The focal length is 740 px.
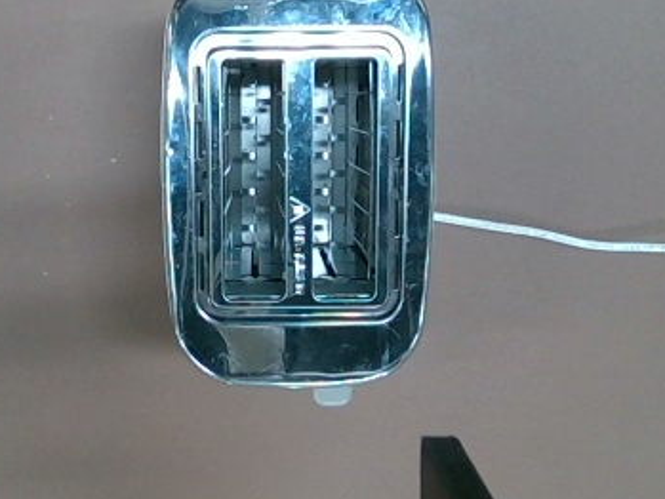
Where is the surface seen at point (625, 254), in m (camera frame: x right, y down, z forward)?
(0.240, 0.002, 0.639)

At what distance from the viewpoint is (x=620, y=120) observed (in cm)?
61.6

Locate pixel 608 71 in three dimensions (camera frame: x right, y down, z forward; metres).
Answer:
(0.221, -0.144, 0.607)

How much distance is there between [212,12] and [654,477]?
0.552 metres

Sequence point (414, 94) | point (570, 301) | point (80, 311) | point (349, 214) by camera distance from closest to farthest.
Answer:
point (414, 94) < point (349, 214) < point (80, 311) < point (570, 301)

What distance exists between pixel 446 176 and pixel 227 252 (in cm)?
24.3

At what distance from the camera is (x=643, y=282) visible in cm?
64.6

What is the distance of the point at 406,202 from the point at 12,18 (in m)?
0.351

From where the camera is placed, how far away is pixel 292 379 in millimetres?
443

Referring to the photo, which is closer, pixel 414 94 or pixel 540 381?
pixel 414 94

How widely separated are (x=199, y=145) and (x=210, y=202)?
3.3 cm

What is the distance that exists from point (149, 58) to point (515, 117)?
0.297m

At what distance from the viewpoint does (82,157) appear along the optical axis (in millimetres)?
573

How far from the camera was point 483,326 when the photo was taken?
25.15 inches

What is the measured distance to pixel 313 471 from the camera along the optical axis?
649mm

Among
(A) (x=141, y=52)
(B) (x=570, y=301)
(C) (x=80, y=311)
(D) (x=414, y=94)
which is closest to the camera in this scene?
(D) (x=414, y=94)

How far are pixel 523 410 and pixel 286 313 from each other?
1.008ft

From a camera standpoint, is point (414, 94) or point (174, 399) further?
point (174, 399)

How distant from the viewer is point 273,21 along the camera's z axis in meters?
0.395

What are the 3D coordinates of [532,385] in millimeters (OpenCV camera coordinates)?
(166, 113, 654)

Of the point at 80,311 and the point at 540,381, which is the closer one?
the point at 80,311

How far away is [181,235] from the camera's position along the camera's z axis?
416 mm

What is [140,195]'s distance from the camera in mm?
585
